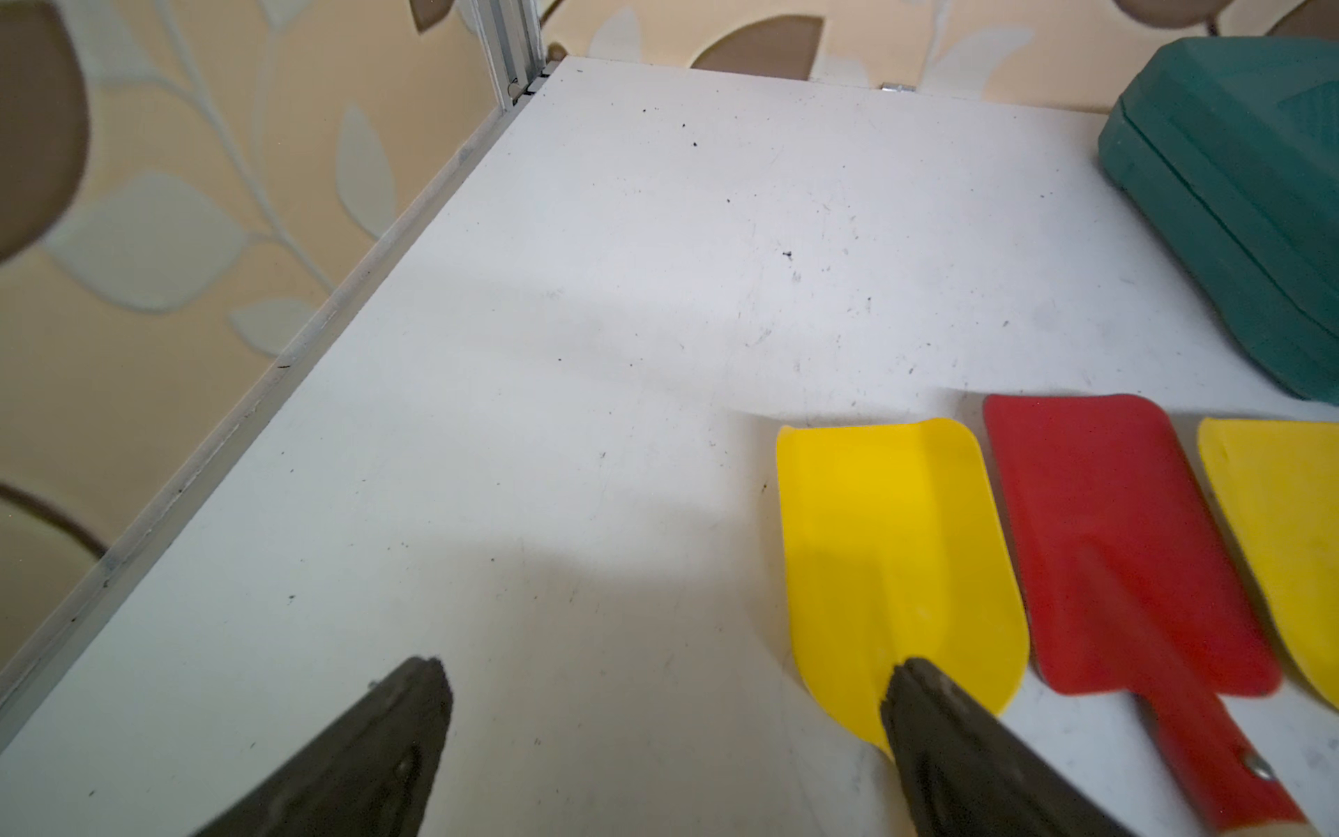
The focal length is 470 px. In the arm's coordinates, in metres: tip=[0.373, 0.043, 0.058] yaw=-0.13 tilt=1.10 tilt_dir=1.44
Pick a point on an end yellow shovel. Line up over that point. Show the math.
End yellow shovel: at (898, 552)
Where the gripper would land: (667, 712)
Gap right in the image ≈ 0.073 m
Gap up in the image ≈ 0.039 m
Image right, in the arm's axes = (cos(yaw), sin(yaw)) = (cos(-0.13), sin(-0.13)) = (0.992, -0.130)
Image up, in the arm's axes = (-sin(yaw), cos(yaw)) = (0.130, 0.992)
Move = gap right × image right + gap up × image up = 0.073 × (0.992, -0.130) + 0.039 × (0.130, 0.992) = (0.077, 0.029) m
Goal = tip + move = (0.373, 0.043) + (0.077, 0.029) = (0.450, 0.072) m
Distance to move = √(0.077² + 0.029²) = 0.082 m
Already lined up (within 0.02 m)? 0.082 ≥ 0.02, so no
